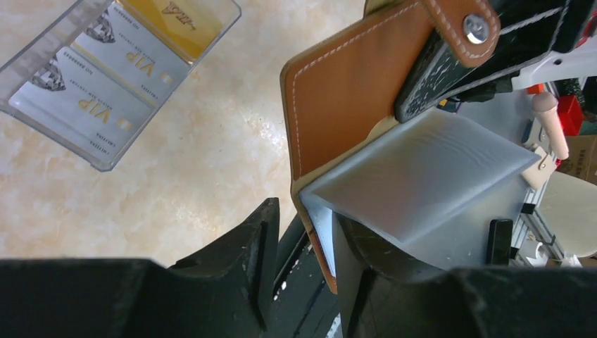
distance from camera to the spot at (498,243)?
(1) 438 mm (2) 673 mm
(2) 673 mm
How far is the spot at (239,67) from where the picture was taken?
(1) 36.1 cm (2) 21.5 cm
(1) 36.1 cm
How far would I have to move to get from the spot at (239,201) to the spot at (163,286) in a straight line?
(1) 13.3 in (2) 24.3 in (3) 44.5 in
(1) 13.3 in
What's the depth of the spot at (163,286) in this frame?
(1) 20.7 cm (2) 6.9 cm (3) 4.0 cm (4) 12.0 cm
(3) 4.0 cm
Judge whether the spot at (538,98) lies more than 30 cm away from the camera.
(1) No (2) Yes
(2) Yes
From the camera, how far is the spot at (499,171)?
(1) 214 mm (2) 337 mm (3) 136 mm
(3) 136 mm
